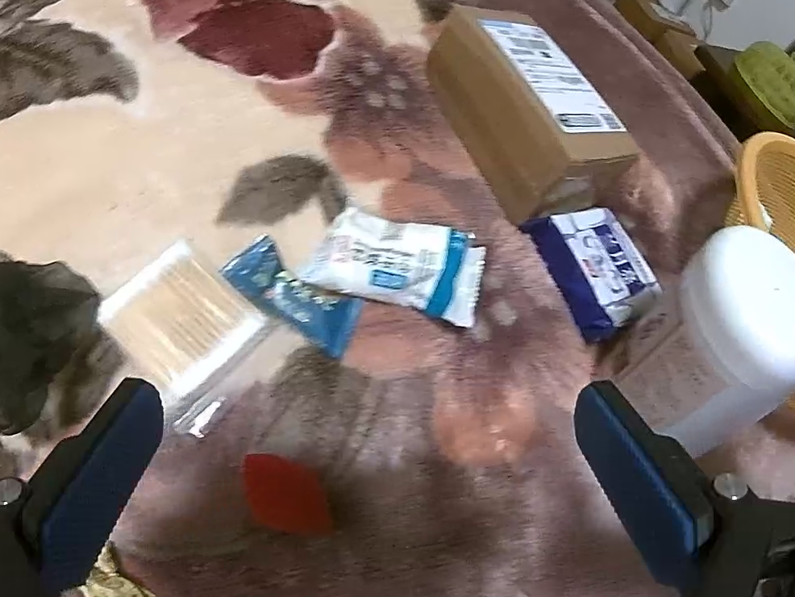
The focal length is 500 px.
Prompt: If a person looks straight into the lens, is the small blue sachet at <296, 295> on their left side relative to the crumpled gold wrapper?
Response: yes

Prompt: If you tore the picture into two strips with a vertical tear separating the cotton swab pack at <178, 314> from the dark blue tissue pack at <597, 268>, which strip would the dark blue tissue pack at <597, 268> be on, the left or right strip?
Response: right

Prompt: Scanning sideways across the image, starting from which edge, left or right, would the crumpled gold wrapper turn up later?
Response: right

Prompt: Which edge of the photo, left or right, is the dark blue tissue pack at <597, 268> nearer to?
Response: right

